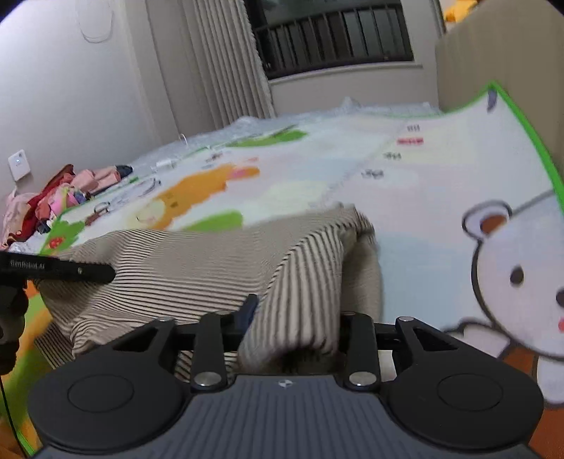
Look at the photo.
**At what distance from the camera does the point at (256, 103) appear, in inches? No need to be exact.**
83 in.

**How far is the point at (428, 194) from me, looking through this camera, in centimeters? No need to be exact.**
27 cm.

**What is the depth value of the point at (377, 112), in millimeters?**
818 mm.

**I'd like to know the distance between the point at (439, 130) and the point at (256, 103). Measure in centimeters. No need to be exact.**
200 cm.

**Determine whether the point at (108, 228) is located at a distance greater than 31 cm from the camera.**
Yes.

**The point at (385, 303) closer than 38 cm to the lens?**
Yes.

